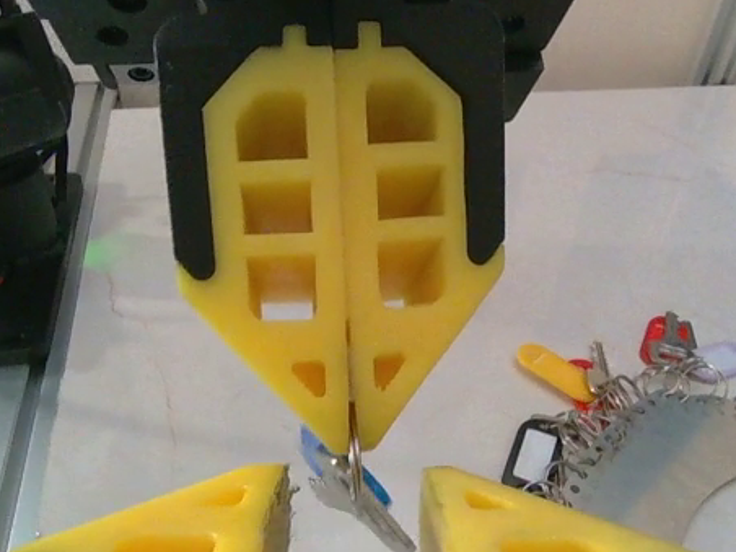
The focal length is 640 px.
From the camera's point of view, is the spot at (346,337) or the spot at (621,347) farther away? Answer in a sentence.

The spot at (621,347) lies farther out.

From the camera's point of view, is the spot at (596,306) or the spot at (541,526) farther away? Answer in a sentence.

The spot at (596,306) lies farther out.

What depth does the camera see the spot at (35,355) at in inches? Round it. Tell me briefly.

Somewhere near 13in.

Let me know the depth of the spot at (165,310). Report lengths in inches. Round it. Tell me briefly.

15in from the camera.

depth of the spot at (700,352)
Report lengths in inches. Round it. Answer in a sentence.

It's roughly 15in from the lens.

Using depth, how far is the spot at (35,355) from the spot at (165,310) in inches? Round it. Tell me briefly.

About 3in, straight-line.

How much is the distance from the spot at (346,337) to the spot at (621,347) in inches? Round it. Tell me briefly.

Around 12in.

